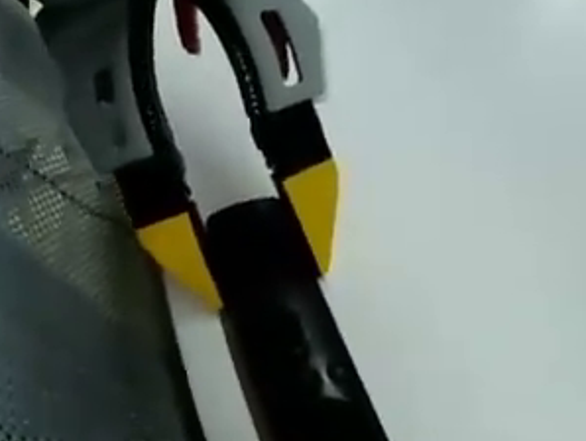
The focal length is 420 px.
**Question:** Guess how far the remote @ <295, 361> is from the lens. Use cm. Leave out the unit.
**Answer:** 14.9

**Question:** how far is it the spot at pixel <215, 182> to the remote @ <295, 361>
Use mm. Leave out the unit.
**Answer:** 108

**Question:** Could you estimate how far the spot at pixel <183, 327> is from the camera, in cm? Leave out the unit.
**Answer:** 17.3

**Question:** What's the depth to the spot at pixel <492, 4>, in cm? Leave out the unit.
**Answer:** 30.9

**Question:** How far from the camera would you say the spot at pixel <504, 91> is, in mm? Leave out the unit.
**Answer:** 238

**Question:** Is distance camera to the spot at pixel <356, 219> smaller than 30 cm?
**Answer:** yes

